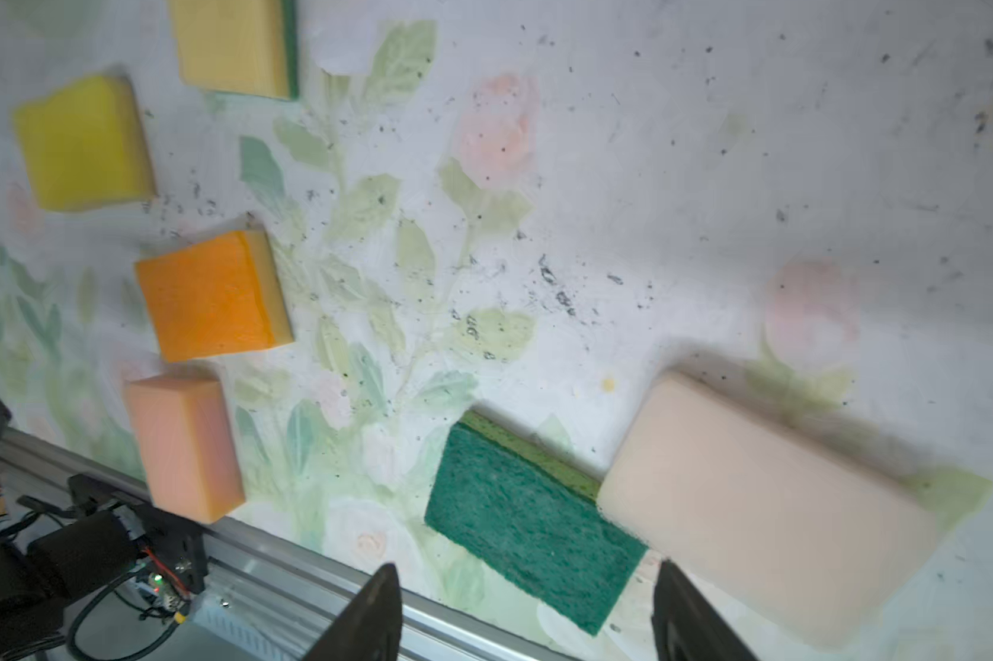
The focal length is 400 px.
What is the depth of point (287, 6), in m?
0.210
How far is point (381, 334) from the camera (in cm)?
24.4
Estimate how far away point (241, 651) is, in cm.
38.9
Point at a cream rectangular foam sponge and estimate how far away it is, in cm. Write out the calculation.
Pixel: (769, 515)
Endpoints: (720, 588), (809, 441)
Size in the image = sqrt((809 - 720)^2 + (588 - 441)^2) = 172 px
Real size: about 7.2 cm
Distance = focal length * real size / size in the image = 400 * 7.2 / 172 = 16.7 cm
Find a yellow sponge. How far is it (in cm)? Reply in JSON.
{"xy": [77, 128], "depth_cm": 27.3}
